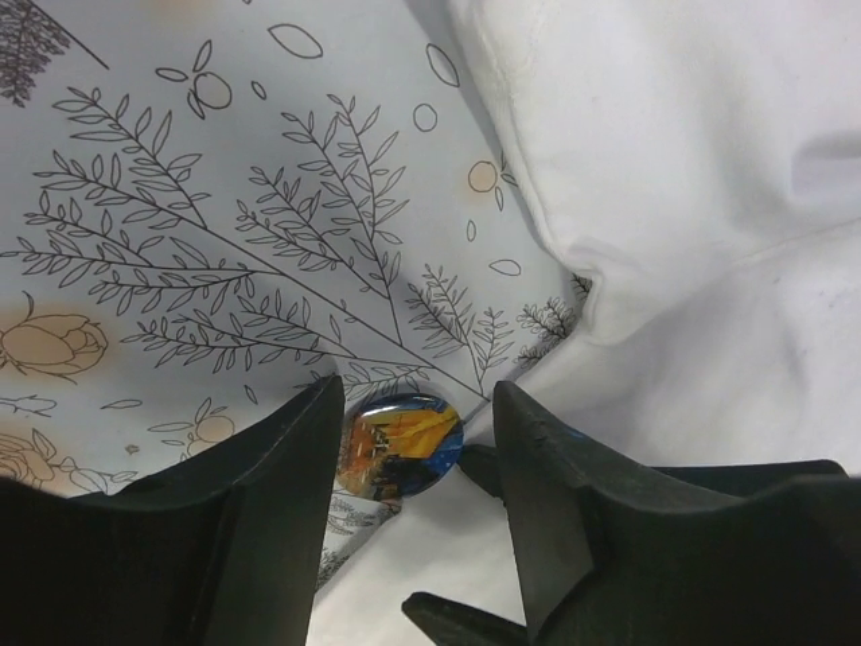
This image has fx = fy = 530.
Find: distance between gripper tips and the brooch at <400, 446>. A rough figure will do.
3 centimeters
